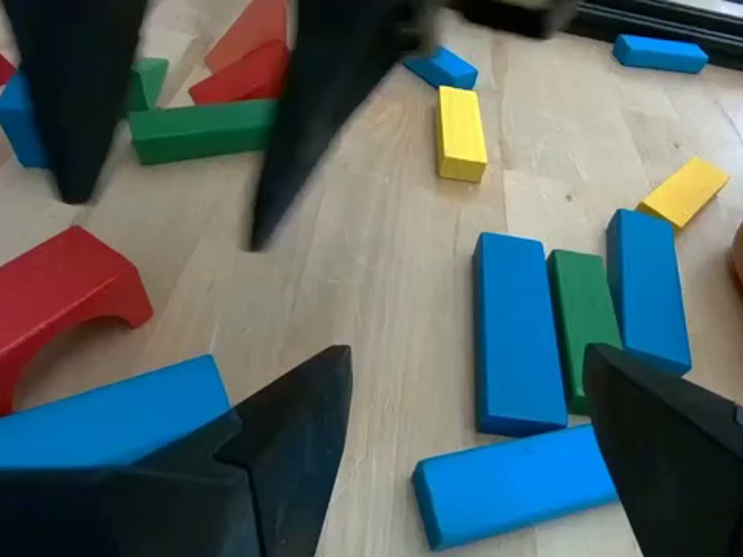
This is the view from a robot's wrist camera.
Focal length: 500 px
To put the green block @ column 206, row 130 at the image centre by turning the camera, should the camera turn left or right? left
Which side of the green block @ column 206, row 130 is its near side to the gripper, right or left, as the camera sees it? right
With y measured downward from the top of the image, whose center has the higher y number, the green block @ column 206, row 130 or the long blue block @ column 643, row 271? the long blue block
